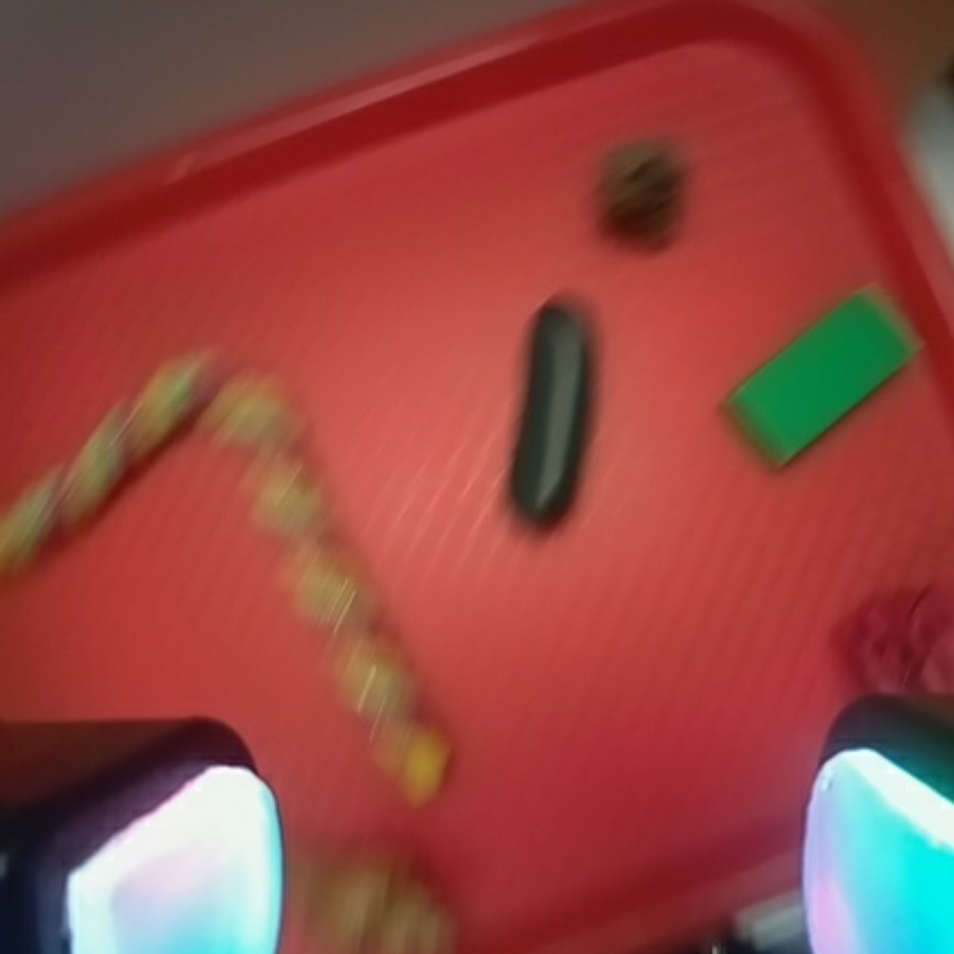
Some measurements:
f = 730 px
### Let's figure out how wide the green block is. (in meters) A rough figure will do.
about 0.03 m

### length the green block please
(in meters) A rough figure will do.
about 0.07 m

### How far into the scene is the green block, counting from the camera? (in meters) A rough figure will do.
about 0.24 m

